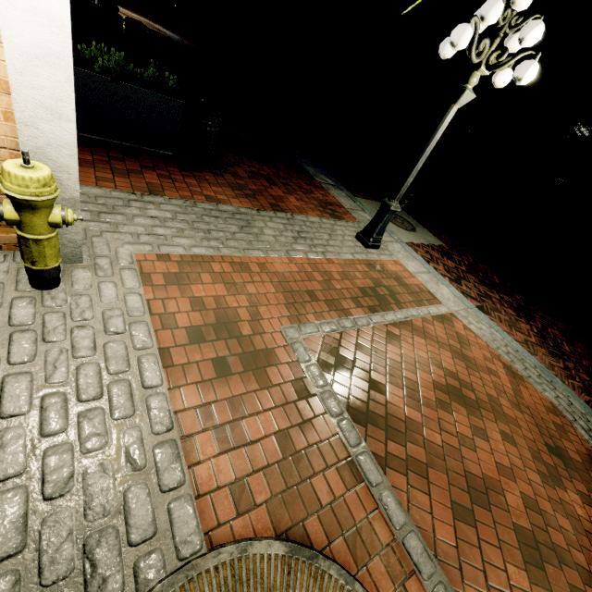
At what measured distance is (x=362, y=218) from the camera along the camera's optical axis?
6590 mm

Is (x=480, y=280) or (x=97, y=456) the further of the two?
(x=480, y=280)

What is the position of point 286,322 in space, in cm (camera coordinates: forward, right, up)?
(317, -10, -28)

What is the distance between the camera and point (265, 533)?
69.0 inches

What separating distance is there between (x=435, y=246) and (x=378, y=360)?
18.2 feet

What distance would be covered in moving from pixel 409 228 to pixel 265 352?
21.4 feet

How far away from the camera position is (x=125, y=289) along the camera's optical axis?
2.63 meters

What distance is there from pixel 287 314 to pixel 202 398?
4.42 ft

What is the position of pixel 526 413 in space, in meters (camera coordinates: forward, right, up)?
(3.79, 2.95, -1.51)

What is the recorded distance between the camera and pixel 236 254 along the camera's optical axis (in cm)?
369

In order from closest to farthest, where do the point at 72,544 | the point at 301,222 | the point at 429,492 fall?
the point at 72,544 < the point at 429,492 < the point at 301,222

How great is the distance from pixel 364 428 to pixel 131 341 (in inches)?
80.7

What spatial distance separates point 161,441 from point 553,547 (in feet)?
10.7

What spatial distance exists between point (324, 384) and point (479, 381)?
2325mm

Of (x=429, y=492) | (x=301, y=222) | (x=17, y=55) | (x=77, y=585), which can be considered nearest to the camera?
(x=77, y=585)

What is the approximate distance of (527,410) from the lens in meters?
3.85

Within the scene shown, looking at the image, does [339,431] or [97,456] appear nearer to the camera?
[97,456]

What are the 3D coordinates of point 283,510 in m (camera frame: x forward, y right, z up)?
(1.88, -0.08, -1.36)

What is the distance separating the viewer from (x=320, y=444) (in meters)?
2.30

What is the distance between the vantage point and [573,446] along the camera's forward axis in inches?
147

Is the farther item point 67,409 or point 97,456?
point 67,409

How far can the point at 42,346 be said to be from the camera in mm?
2010

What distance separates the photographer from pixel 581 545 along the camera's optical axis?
2658 mm
